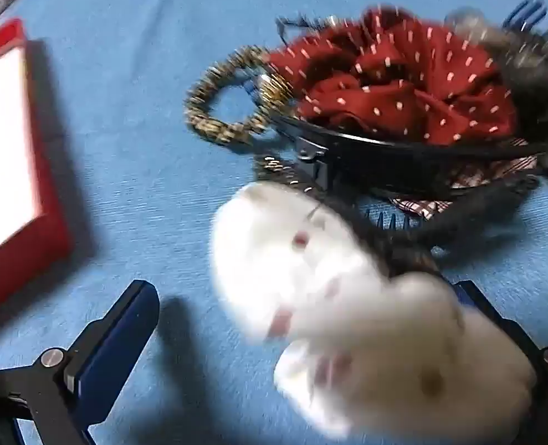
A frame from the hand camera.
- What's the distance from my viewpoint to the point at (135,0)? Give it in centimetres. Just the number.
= 22.1
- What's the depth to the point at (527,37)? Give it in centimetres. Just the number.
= 10.5
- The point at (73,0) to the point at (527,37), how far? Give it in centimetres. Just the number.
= 37.7
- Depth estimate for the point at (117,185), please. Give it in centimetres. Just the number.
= 13.5
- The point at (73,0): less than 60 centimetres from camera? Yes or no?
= Yes.
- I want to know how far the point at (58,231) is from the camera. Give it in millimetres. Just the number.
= 121
